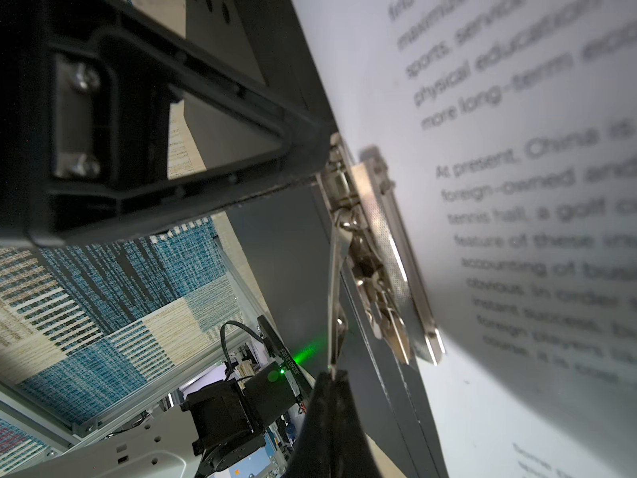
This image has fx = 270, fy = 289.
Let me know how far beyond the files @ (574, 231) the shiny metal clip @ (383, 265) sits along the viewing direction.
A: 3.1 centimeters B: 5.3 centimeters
B
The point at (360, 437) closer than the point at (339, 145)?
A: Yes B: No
A
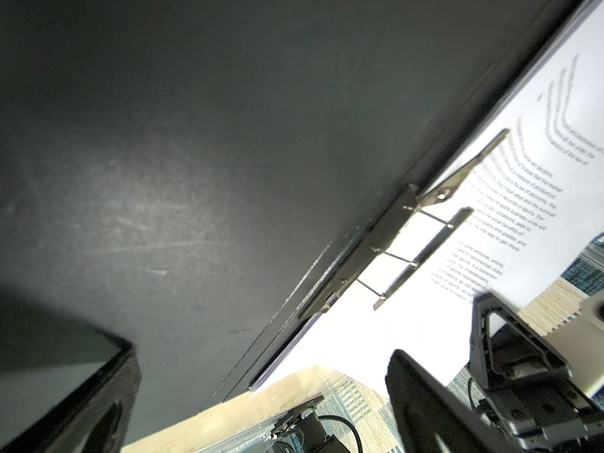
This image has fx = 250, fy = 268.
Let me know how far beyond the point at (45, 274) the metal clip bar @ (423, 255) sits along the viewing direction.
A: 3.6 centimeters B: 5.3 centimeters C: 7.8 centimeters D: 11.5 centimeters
D
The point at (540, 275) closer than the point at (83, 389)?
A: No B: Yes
A
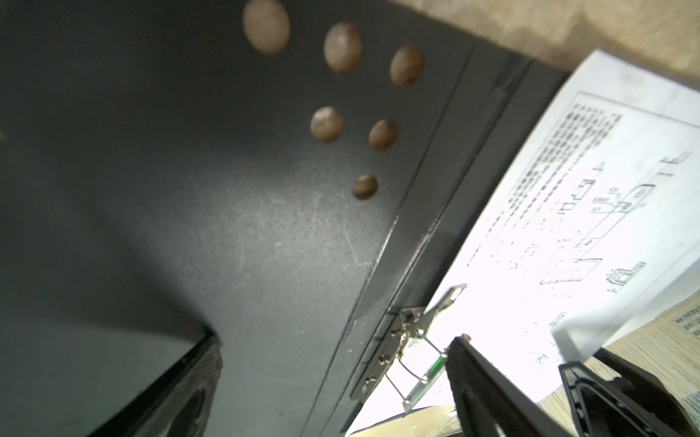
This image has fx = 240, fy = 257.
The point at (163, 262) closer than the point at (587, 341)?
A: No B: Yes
B
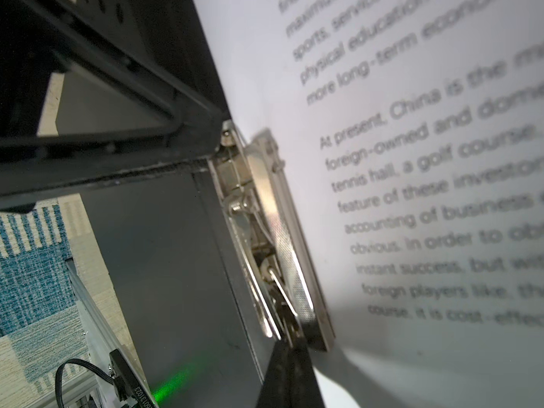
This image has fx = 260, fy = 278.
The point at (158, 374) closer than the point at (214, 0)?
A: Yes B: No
B
